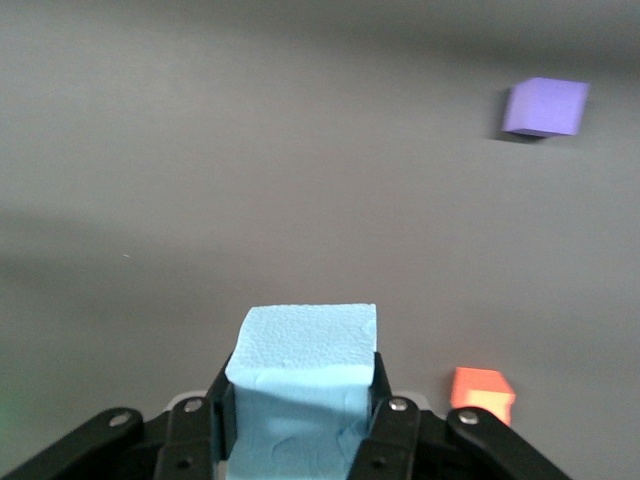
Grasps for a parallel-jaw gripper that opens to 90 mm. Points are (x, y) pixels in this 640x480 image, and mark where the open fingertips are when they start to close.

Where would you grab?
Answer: [[474, 406], [482, 365]]

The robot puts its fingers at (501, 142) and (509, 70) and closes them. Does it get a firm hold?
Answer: No

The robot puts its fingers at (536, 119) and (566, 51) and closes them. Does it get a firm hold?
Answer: No

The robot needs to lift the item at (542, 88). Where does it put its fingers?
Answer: [[539, 144], [543, 73]]

